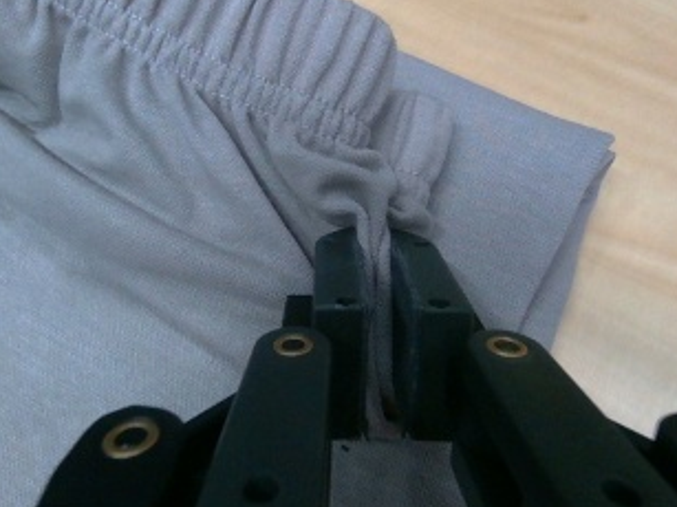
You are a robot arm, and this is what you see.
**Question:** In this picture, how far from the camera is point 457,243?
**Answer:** I'd estimate 10.1 centimetres.

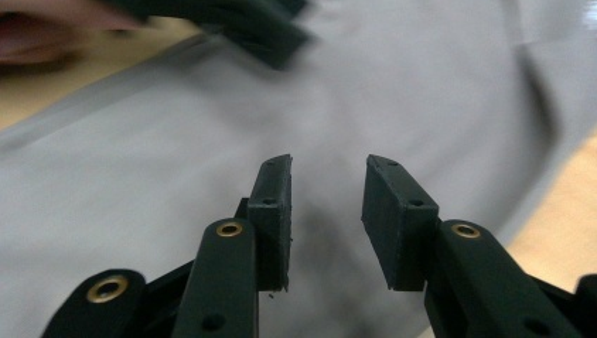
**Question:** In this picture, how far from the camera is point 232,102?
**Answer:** I'd estimate 16.8 centimetres.

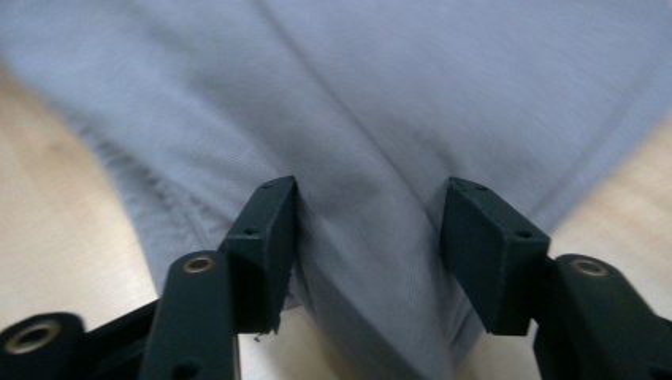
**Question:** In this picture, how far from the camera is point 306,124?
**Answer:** I'd estimate 10.8 centimetres.

